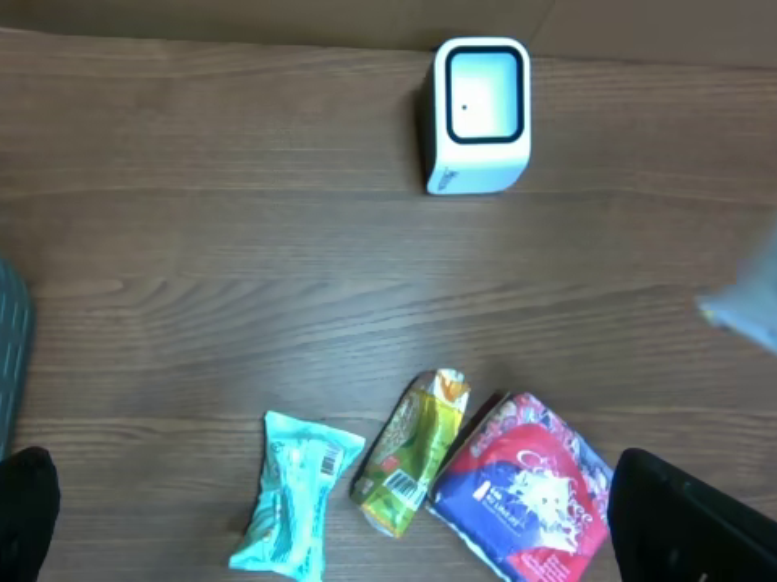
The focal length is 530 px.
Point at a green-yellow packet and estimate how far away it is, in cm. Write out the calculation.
Pixel: (392, 485)
Endpoints: (372, 524), (451, 371)
Size in pixels = √((451 - 372)² + (524 - 371)²) = 172 px
Real size ≈ 13.6 cm
Distance = focal length × real size / size in pixels = 530 × 13.6 / 172 = 41.9 cm
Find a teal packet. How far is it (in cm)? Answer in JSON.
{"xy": [313, 451], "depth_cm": 43.1}
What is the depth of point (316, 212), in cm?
51.0
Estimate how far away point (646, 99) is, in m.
0.573
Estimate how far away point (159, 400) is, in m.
0.458
